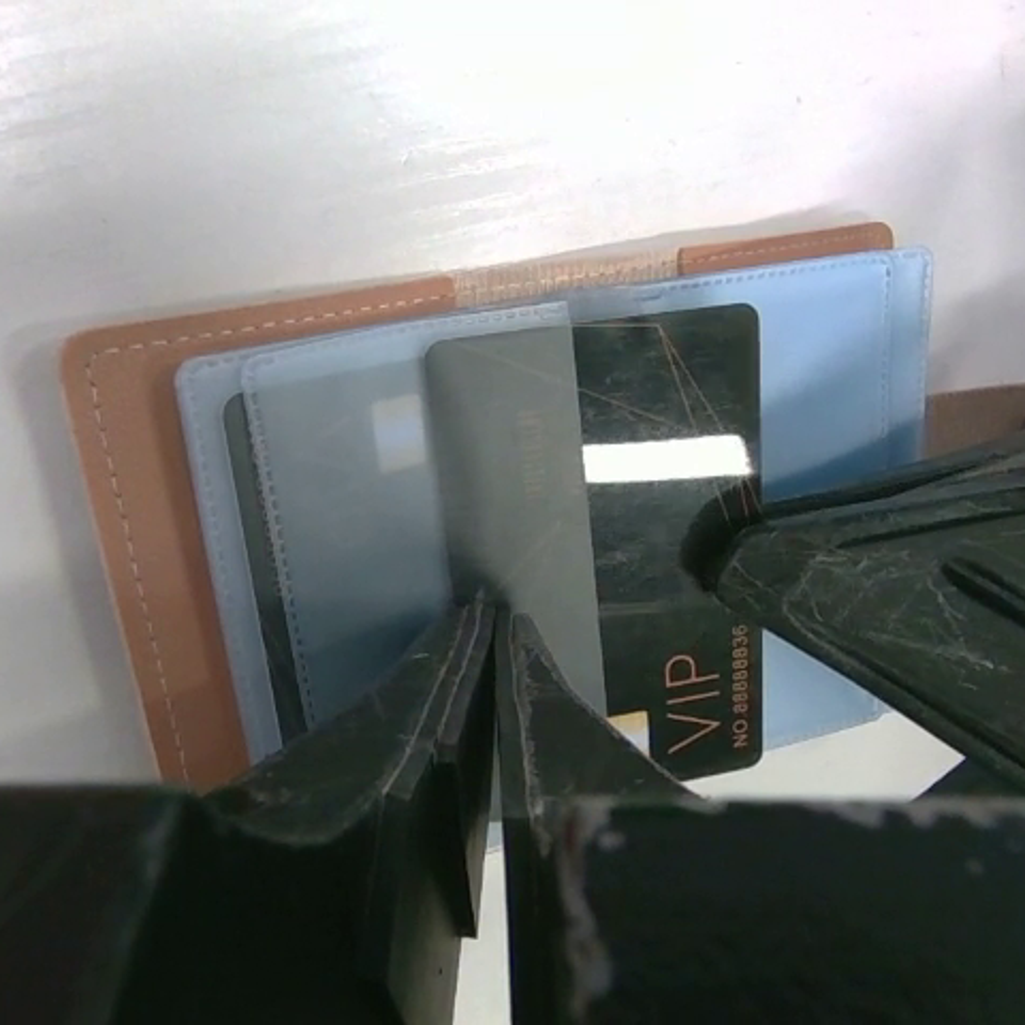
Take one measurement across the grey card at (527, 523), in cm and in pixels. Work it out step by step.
Physical span ≈ 2.4 cm
Edges: (446, 533), (590, 517)
Span in pixels = √((590 − 446)² + (533 − 517)²) = 145 px
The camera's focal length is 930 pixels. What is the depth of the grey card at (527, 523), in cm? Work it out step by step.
Distance = focal length × physical span / span in pixels = 930 × 2.4 / 145 = 15.4 cm
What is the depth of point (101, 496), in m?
0.122
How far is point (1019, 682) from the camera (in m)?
0.144
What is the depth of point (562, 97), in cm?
14.8
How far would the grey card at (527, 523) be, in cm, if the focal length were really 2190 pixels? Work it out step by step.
Distance = focal length × physical span / span in pixels = 2190 × 2.4 / 145 = 36.2 cm
